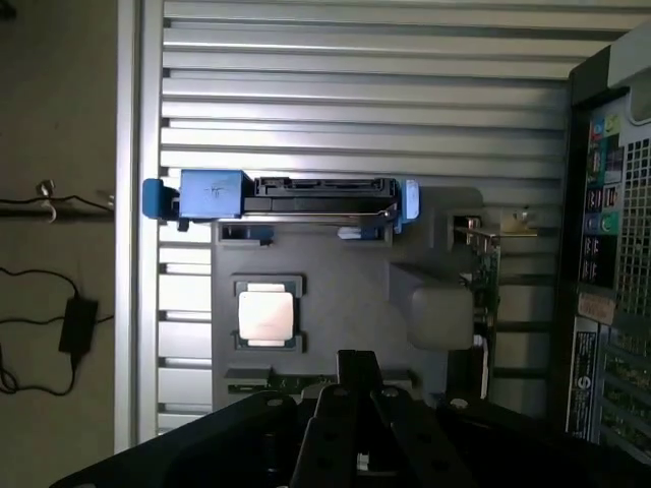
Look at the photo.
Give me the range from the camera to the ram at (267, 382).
Depth: 304 mm.
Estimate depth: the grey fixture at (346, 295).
Roughly 322 mm.
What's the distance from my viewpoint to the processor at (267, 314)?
Approximately 310 mm.
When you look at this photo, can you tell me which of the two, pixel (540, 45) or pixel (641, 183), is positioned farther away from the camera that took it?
Pixel (540, 45) is the farther one.
